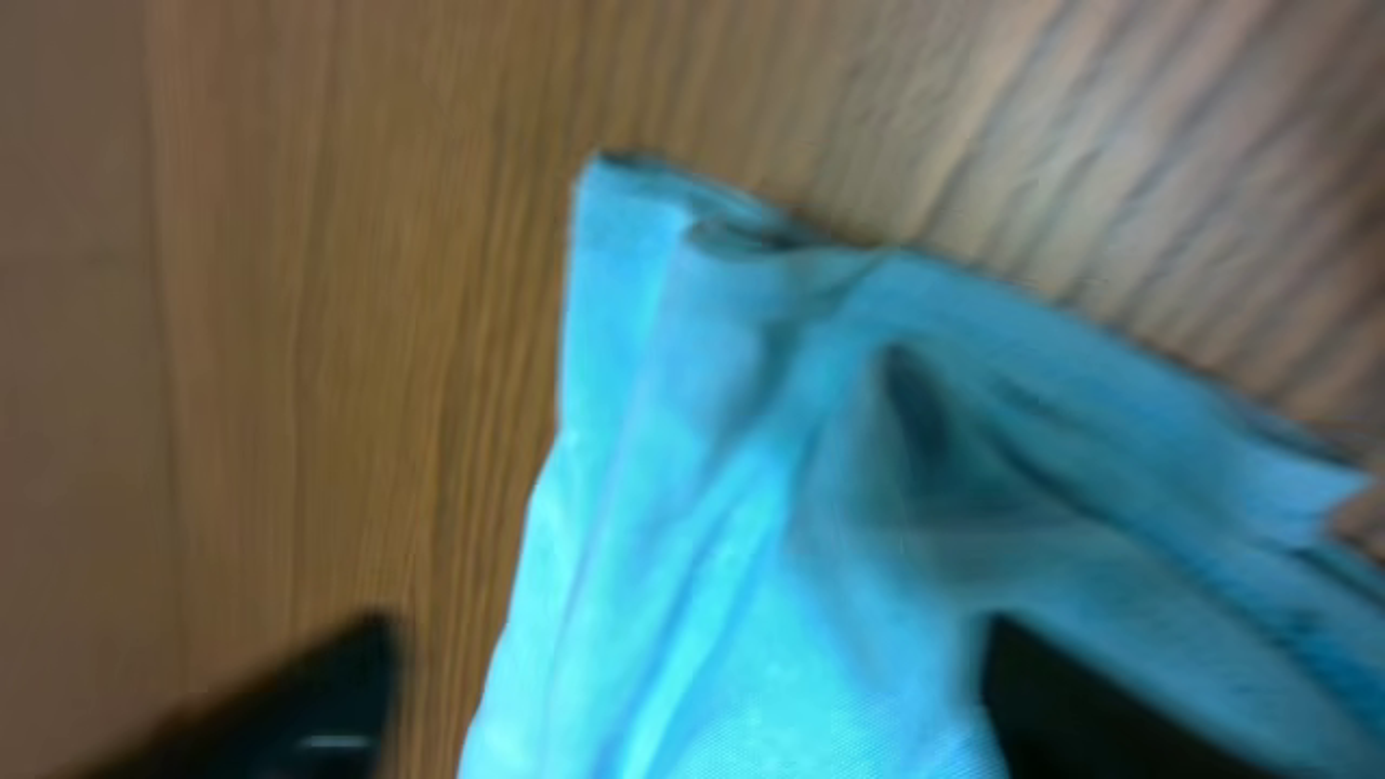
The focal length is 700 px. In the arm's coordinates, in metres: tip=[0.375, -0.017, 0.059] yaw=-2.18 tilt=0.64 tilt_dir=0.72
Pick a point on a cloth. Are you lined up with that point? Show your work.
Cloth: at (873, 457)
Spot straight below the gripper: (861, 493)
Offset right in the image ≈ 0.002 m
Offset up in the image ≈ 0.008 m
Image right, in the arm's axes = (cos(yaw), sin(yaw)) = (cos(-2.18), sin(-2.18)) = (-0.572, -0.820)
Image up, in the arm's axes = (-sin(yaw), cos(yaw)) = (0.820, -0.572)
Move = offset right × image right + offset up × image up = 0.002 × (-0.572, -0.820) + 0.008 × (0.820, -0.572) = (0.005, -0.006) m
Goal = tip + move = (0.375, -0.017) + (0.005, -0.006) = (0.380, -0.023) m
Distance to move = √(0.005² + (-0.006)²) = 0.008 m
Lined up (within 0.02 m)? 0.008 < 0.02, so yes
